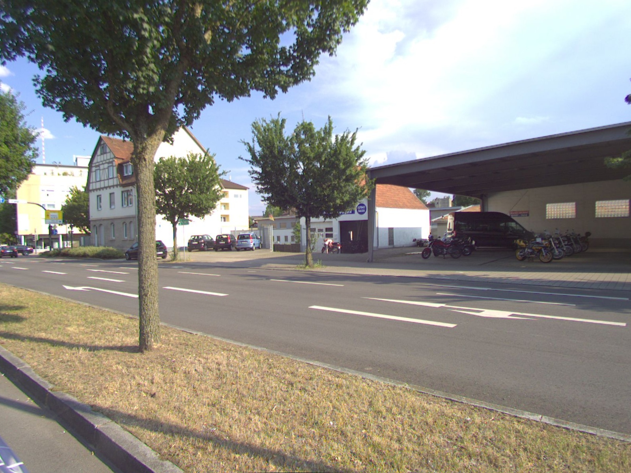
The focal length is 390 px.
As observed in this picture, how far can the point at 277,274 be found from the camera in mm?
16570

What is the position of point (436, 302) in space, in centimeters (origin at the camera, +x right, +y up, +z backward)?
(273, -144, -906)

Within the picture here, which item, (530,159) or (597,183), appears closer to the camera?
(530,159)

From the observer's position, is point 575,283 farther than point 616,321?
Yes

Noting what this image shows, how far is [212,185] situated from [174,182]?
2.96m

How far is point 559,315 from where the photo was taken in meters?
7.30

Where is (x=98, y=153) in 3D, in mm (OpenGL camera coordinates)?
(-22732, 8431, -39955)

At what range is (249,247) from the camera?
3360 cm

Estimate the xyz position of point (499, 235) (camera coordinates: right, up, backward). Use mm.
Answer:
(12440, 76, -27338)

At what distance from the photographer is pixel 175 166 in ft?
82.2

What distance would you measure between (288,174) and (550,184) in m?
21.3

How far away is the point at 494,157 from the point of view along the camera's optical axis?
17209 millimetres

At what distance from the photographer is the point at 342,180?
59.7ft

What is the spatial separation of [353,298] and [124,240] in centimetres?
3402

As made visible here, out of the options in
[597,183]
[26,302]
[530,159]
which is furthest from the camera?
[597,183]

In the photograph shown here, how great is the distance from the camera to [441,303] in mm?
8932

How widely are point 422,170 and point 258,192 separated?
8.25 meters

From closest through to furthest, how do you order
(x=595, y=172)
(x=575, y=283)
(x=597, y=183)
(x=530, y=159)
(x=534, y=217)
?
1. (x=575, y=283)
2. (x=530, y=159)
3. (x=595, y=172)
4. (x=597, y=183)
5. (x=534, y=217)

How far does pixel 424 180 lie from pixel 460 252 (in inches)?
181

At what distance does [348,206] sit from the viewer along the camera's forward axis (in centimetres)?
1863

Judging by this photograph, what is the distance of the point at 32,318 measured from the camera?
6.60 m

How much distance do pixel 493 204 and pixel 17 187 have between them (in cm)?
3514

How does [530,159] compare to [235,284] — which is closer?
[235,284]
